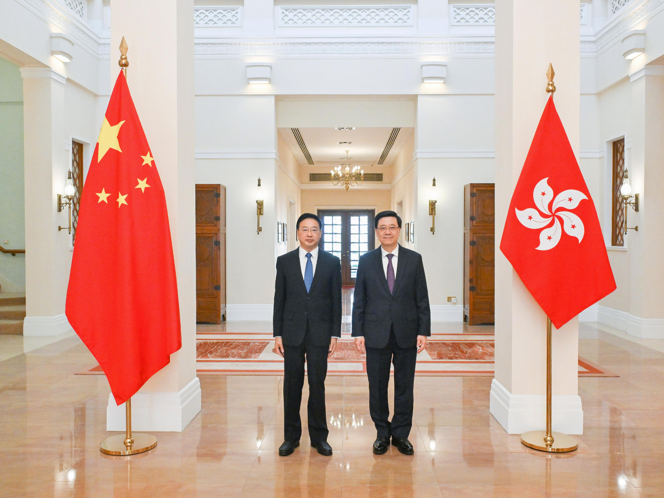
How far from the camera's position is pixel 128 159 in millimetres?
3522

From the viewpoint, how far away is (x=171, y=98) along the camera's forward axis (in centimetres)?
394

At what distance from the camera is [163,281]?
362cm

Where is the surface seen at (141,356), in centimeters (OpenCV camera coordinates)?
(-135, 77, 358)

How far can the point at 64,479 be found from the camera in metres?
3.16

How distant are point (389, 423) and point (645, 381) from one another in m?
3.29

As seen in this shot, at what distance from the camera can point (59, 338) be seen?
7.62 metres

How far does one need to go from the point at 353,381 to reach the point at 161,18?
389cm

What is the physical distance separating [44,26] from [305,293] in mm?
6831

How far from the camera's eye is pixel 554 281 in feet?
11.8

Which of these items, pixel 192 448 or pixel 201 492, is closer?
pixel 201 492

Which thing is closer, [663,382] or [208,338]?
[663,382]

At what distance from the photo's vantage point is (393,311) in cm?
347

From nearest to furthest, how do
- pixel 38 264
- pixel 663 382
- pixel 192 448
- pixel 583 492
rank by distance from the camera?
pixel 583 492
pixel 192 448
pixel 663 382
pixel 38 264

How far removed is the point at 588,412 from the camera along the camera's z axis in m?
4.32

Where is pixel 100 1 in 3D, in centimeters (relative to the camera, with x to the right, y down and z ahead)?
(-421, -452, 917)

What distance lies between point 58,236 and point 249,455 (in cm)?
607

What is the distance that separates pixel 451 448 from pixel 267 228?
21.2 feet

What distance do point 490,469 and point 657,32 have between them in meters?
7.00

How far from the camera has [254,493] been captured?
296 cm

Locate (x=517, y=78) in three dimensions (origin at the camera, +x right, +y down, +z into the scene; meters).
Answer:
(1.44, -1.32, 3.87)

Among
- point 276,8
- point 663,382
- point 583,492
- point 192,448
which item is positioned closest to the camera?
point 583,492

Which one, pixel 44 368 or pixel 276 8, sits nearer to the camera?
pixel 44 368
